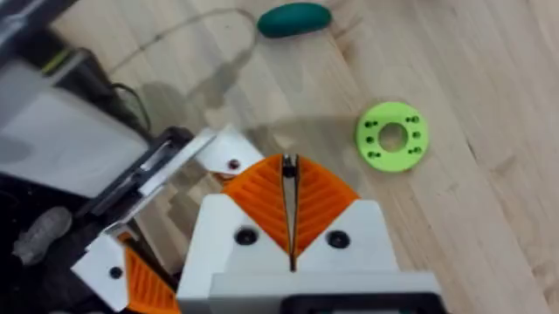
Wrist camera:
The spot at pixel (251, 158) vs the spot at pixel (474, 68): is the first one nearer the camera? yes
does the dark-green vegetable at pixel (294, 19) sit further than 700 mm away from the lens no
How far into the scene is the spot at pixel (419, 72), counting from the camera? Close to 408 mm.
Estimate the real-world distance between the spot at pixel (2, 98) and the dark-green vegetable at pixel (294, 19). Somewhere around 301 mm.
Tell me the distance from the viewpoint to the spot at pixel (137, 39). 420 mm or so.
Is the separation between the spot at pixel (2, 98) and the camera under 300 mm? yes
